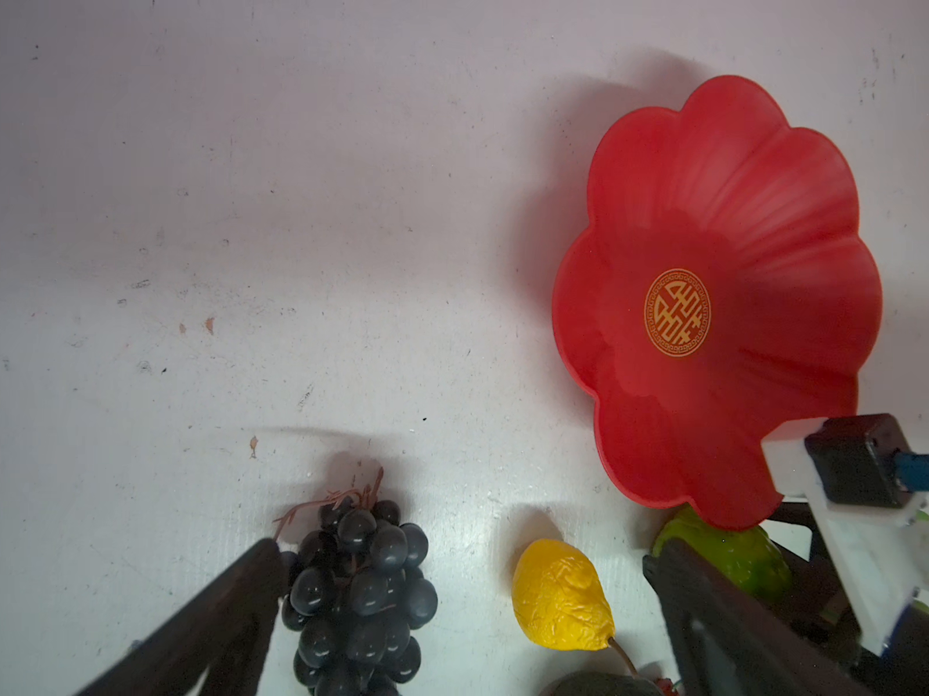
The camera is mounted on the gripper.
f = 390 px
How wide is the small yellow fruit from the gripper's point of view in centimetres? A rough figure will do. I'd put it at 5 cm.
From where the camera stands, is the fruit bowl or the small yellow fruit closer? It looks like the small yellow fruit is nearer.
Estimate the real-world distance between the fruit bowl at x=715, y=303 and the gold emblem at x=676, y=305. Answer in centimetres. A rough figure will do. I get 4 cm.
